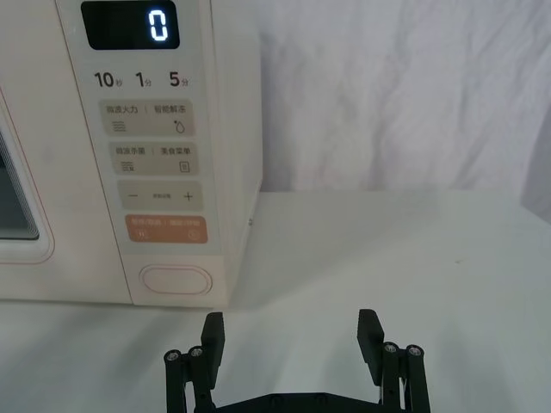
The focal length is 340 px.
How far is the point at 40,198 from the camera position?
9.46 inches

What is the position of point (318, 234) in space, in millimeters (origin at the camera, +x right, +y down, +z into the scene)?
(53, 31, 406)

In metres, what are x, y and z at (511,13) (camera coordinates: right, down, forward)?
(0.334, -0.275, 0.472)

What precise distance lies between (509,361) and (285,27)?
47.0 cm

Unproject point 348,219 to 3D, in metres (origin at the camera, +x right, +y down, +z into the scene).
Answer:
(0.095, 0.014, 0.436)

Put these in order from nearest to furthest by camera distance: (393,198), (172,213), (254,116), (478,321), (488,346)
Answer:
(172,213)
(488,346)
(478,321)
(254,116)
(393,198)

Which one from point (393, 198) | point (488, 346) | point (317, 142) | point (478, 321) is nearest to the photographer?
point (488, 346)

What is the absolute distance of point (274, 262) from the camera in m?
0.355

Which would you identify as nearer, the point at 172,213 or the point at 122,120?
the point at 122,120

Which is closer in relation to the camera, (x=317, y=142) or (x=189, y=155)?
(x=189, y=155)

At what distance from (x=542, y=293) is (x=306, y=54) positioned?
41.4cm

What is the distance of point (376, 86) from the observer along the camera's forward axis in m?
0.522

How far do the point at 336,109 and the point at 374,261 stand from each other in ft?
0.913

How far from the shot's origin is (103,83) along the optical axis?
200mm

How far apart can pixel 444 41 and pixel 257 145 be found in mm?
322

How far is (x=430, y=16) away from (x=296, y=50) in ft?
0.642

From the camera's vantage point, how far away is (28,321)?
281 mm

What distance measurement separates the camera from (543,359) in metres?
0.248

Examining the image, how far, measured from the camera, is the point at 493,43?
1.608 ft

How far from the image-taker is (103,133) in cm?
21.4

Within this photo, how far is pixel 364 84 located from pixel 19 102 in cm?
44.9

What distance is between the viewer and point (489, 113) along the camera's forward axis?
0.534 meters

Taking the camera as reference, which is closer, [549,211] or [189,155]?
[189,155]
